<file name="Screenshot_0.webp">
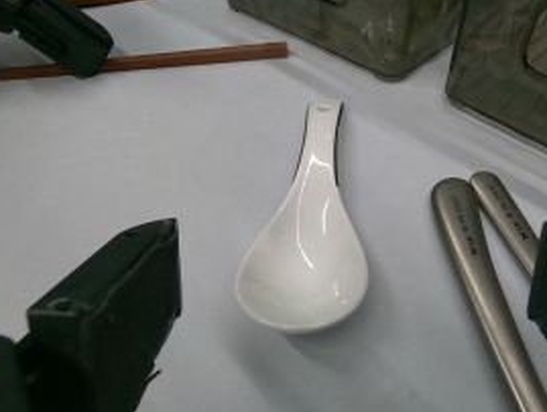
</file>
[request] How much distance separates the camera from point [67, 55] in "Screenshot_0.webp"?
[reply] 10.1 inches
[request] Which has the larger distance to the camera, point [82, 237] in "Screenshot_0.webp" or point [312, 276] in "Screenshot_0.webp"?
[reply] Point [82, 237] in "Screenshot_0.webp"
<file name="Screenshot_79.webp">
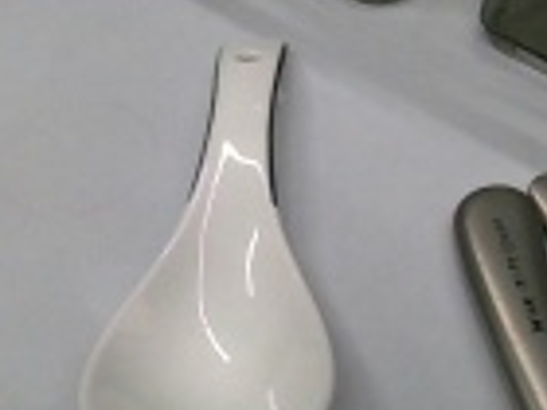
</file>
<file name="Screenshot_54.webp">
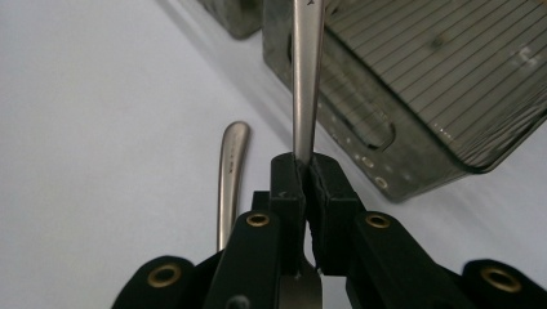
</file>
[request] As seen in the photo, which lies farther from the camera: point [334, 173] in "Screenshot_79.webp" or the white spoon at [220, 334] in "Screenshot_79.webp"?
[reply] Point [334, 173] in "Screenshot_79.webp"
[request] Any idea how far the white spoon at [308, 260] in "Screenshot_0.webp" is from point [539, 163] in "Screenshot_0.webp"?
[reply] 4.3 inches
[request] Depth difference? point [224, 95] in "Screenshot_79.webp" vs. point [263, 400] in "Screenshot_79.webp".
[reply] 2.1 inches
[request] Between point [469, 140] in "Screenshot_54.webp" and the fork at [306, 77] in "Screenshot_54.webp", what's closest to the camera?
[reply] The fork at [306, 77] in "Screenshot_54.webp"
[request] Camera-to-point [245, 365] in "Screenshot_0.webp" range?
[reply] 5.5 inches
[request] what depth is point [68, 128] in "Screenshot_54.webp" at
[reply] 7.9 inches
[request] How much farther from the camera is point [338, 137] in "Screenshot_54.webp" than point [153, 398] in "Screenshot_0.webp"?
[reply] 2.1 inches
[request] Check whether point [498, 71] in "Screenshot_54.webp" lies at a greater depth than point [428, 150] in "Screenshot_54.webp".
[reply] Yep
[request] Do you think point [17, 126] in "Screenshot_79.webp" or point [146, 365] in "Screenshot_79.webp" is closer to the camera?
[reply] Point [146, 365] in "Screenshot_79.webp"
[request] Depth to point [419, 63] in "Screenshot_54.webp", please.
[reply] 8.8 inches
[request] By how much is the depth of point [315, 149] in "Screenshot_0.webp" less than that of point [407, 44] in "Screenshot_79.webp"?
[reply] 1.7 inches
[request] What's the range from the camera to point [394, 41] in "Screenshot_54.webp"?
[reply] 9.1 inches
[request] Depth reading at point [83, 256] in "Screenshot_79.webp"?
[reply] 7.1 inches
